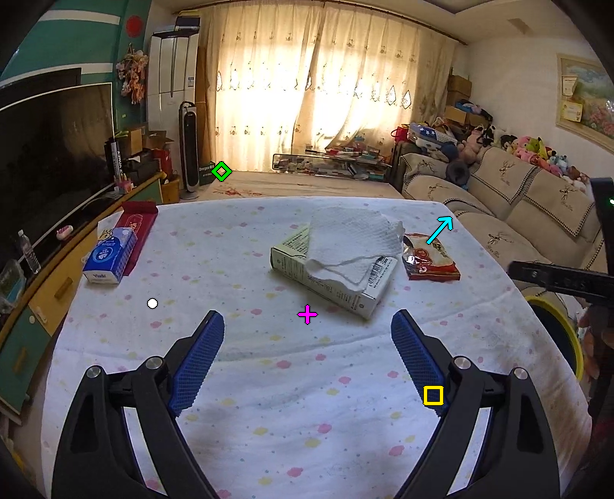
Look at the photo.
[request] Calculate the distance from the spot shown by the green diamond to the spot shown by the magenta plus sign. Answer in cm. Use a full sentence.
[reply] The estimated distance from the spot shown by the magenta plus sign to the spot shown by the green diamond is 273.7 centimeters.
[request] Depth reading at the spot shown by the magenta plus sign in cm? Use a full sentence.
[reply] In camera coordinates, the spot shown by the magenta plus sign has a depth of 20.9 centimeters.
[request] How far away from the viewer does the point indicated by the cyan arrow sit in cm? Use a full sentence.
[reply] The distance from the camera to the point indicated by the cyan arrow is 38.1 centimeters.
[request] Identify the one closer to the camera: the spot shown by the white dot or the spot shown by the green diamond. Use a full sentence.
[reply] Comparing how far the spot shown by the white dot and the spot shown by the green diamond are from the camera, the nearer is the spot shown by the white dot.
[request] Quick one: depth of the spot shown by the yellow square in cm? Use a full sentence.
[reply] The range from the camera to the spot shown by the yellow square is 6.3 centimeters.
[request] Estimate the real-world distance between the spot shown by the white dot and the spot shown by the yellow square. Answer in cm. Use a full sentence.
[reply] Measured in 3D, the distance from the spot shown by the white dot to the spot shown by the yellow square is 23.6 centimeters.
